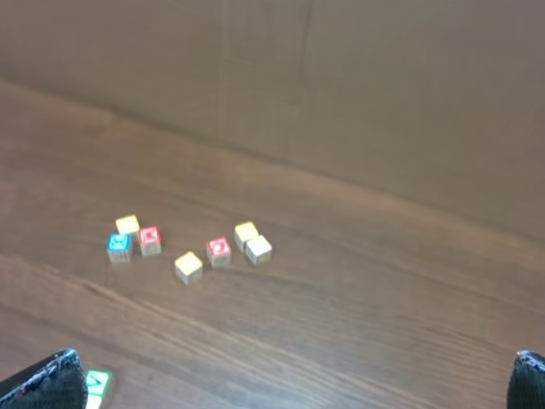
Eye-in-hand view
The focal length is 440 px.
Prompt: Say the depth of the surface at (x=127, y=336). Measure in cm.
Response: Maybe 59.8 cm.

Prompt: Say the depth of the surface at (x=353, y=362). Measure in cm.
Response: Maybe 59.3 cm.

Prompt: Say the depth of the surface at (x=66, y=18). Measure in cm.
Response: Maybe 83.2 cm.

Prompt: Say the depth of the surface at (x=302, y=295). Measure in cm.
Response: Maybe 66.0 cm.

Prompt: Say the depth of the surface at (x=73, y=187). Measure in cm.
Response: Maybe 77.8 cm.

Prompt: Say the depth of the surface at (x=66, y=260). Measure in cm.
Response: Maybe 67.4 cm.

